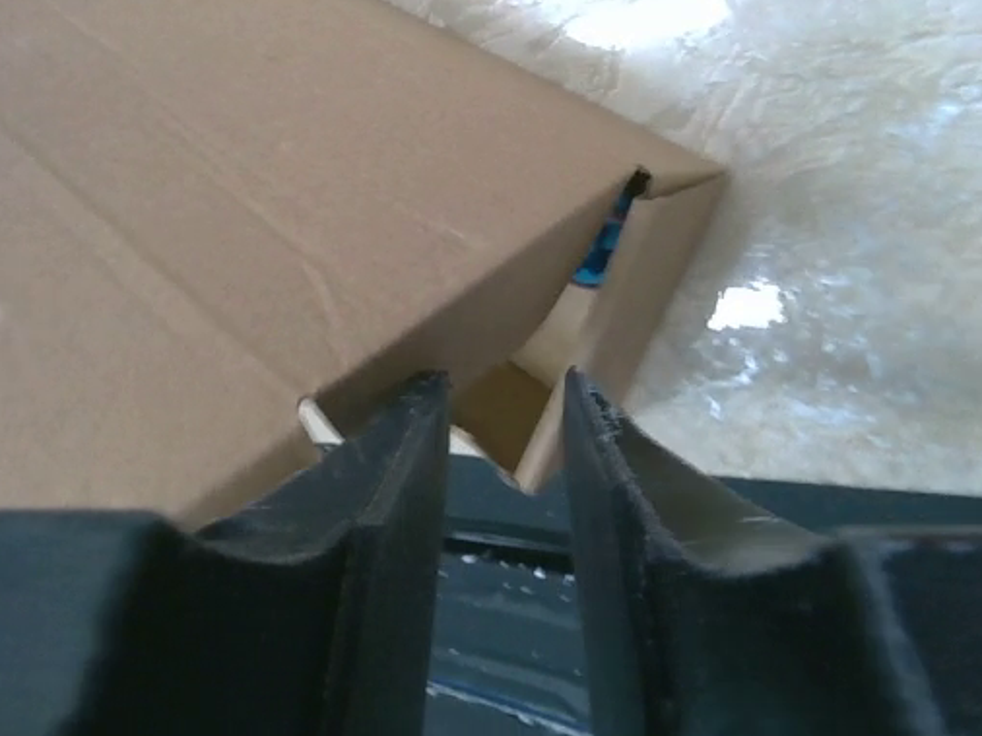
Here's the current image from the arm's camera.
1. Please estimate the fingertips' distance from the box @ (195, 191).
~75 mm.
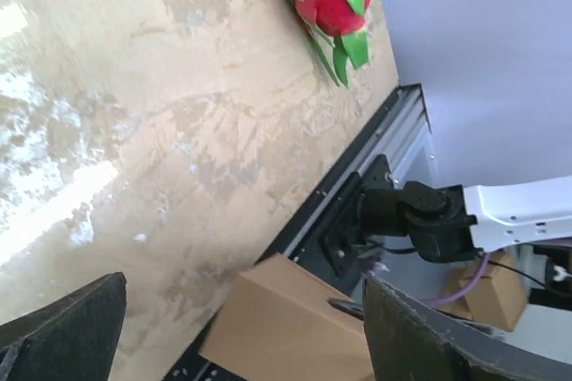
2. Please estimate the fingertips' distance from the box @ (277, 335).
~84 mm.
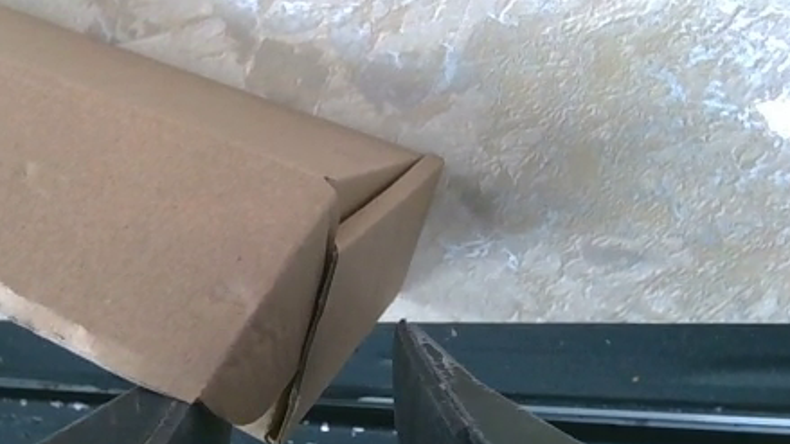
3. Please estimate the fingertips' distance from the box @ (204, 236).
~35 mm.
